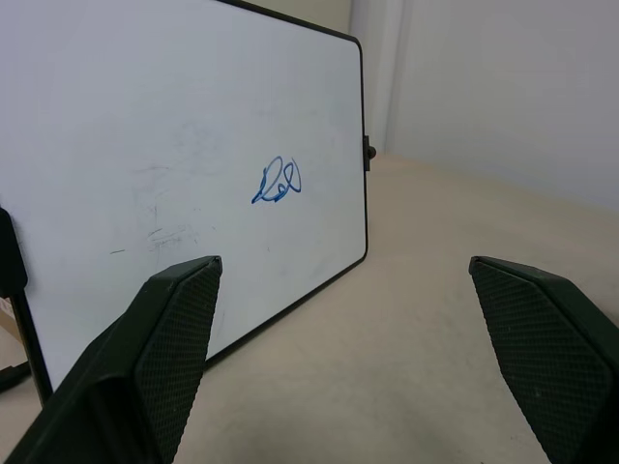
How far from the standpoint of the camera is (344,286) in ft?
1.08

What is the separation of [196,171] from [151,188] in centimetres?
2.8

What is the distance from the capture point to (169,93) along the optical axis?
18.4 centimetres

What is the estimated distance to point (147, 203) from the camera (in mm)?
180

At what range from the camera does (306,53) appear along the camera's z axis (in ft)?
0.88

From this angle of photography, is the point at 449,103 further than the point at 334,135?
Yes

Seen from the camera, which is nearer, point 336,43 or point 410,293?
point 336,43

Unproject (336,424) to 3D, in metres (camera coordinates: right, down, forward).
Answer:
(0.014, 0.100, 0.198)

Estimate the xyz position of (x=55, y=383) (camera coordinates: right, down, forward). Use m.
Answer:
(-0.105, 0.062, 0.155)

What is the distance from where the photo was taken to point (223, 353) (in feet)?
0.77

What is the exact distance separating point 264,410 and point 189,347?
0.14 m

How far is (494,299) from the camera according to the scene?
0.09m

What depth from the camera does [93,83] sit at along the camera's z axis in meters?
0.15

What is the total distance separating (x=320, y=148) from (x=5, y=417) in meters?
0.25

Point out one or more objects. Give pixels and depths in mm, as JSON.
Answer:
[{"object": "drawings", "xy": [278, 180], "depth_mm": 256}]

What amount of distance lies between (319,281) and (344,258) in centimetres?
4.3

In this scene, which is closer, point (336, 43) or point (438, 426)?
point (438, 426)

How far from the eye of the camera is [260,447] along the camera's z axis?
0.601 ft
